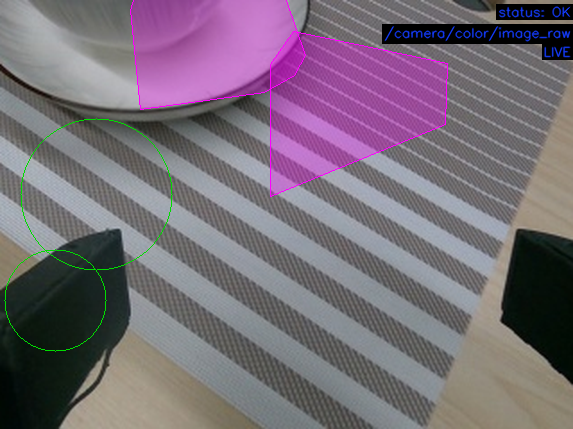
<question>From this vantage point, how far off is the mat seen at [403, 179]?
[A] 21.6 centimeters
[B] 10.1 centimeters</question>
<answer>A</answer>
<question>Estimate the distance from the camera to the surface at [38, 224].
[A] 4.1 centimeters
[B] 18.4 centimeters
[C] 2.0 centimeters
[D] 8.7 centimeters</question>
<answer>B</answer>
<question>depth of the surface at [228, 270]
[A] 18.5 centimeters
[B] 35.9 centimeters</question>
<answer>A</answer>
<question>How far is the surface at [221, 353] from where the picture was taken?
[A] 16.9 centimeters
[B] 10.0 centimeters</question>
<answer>A</answer>
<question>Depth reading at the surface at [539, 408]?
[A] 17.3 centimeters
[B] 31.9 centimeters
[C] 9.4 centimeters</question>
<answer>A</answer>
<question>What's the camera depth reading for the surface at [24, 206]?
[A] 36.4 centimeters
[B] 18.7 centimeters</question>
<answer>B</answer>
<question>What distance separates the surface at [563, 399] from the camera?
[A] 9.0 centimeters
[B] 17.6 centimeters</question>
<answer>B</answer>
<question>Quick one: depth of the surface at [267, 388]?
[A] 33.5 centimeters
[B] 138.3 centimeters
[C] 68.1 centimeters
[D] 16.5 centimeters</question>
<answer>D</answer>
